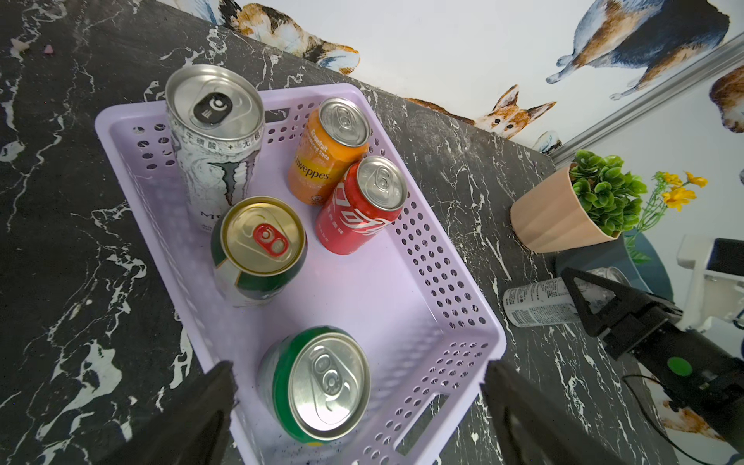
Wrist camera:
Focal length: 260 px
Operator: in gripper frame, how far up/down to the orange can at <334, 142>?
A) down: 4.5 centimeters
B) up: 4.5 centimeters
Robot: B
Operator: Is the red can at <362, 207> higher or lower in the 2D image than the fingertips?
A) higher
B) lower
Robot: A
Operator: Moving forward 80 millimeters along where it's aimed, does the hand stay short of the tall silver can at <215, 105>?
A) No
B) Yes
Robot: B
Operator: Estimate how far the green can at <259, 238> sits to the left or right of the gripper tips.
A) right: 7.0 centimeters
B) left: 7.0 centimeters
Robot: B
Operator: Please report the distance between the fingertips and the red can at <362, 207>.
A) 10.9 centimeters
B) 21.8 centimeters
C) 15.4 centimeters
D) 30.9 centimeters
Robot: C
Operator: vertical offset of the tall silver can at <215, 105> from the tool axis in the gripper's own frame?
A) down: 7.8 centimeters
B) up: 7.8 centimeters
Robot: B
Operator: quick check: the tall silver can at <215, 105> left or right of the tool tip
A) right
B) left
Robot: B
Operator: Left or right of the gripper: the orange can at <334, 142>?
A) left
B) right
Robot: A
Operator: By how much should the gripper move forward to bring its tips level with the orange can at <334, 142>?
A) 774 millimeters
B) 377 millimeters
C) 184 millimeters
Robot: C
